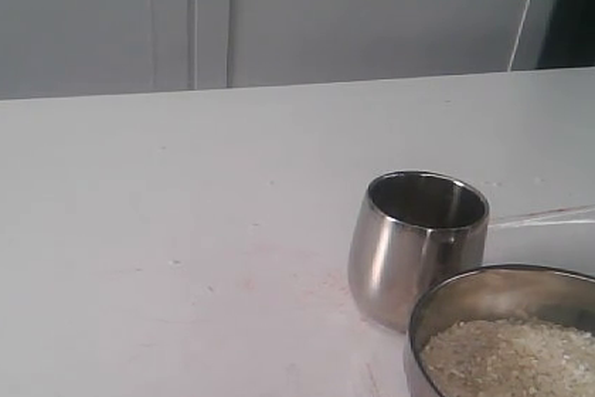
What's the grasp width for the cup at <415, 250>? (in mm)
About 78 mm across.
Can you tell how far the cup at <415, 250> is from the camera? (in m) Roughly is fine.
Depth: 0.43 m.
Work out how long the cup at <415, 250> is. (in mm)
Maybe 111 mm.
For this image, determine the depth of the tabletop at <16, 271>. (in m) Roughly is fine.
It's 0.50 m away.
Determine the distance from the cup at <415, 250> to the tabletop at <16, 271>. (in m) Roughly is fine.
~0.28 m
